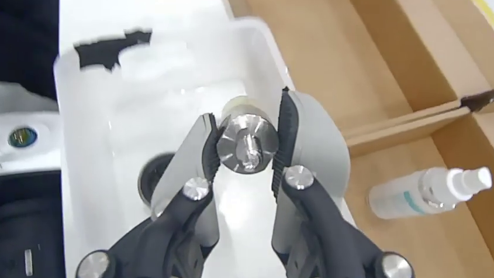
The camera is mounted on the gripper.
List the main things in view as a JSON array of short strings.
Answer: ["robot gripper", "round metal-topped object", "white plastic bin", "cardboard box", "white bottle"]
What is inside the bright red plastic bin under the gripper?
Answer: The bin is white, not red.
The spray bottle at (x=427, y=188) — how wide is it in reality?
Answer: 4.0 cm.
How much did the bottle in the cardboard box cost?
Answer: The photo doesn't show what the bottle cost, so I can't tell.
